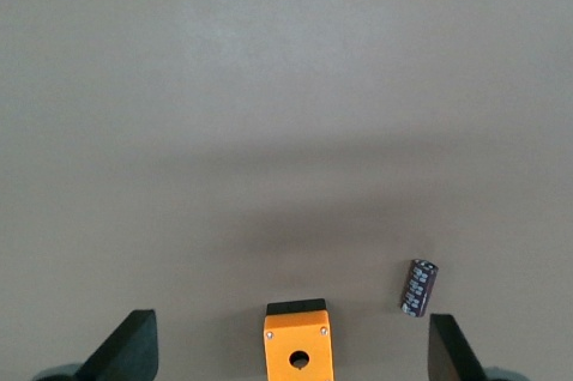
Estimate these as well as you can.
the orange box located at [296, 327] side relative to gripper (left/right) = left
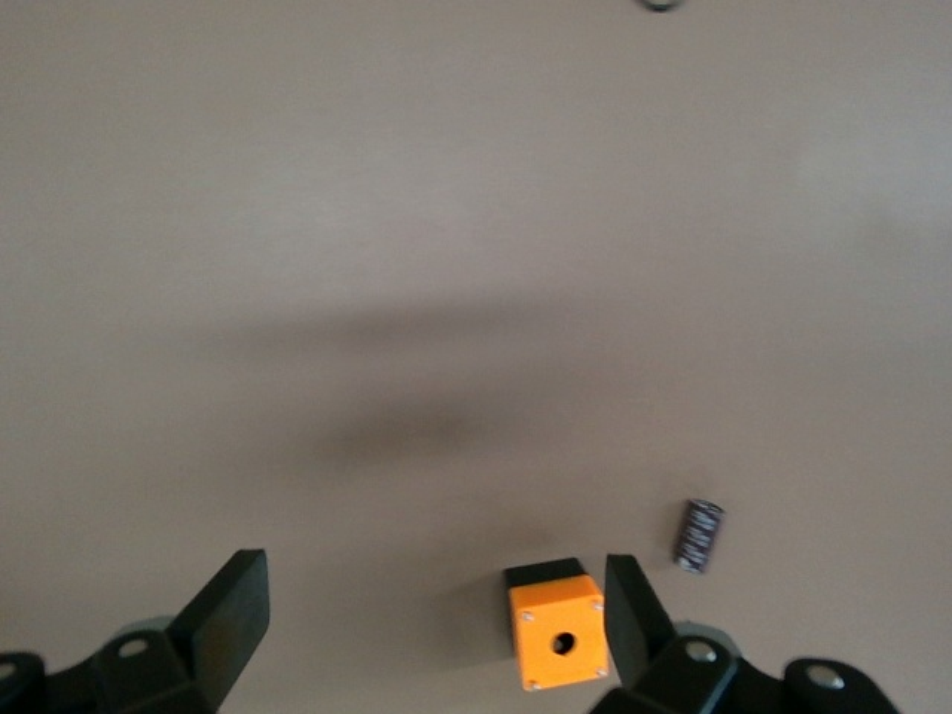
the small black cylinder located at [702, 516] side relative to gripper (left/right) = right
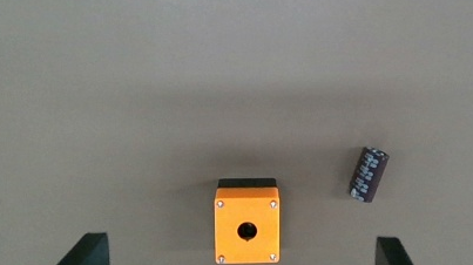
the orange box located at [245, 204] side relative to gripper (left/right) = left
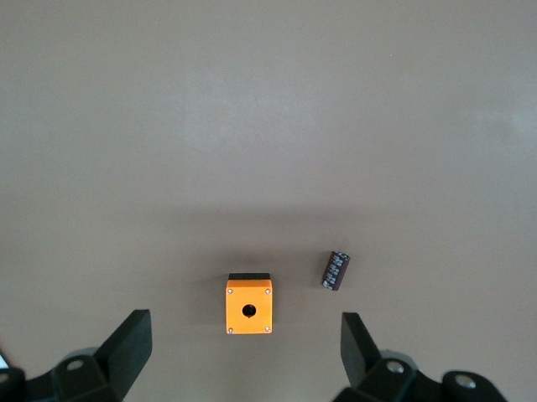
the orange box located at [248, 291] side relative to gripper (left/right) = left
